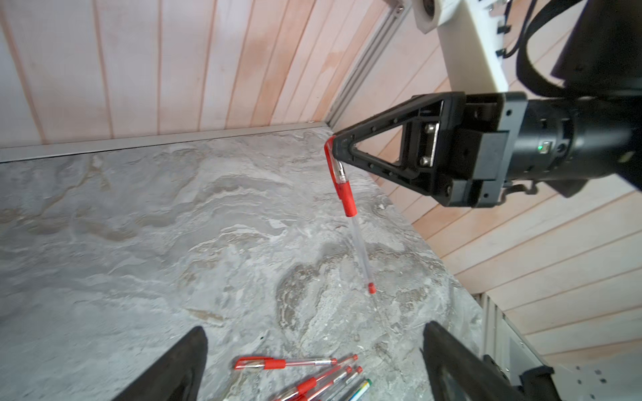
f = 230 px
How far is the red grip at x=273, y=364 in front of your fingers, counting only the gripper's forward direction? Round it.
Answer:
About 0.11 meters.
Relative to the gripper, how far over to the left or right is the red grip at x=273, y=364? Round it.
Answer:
0.05 meters left.
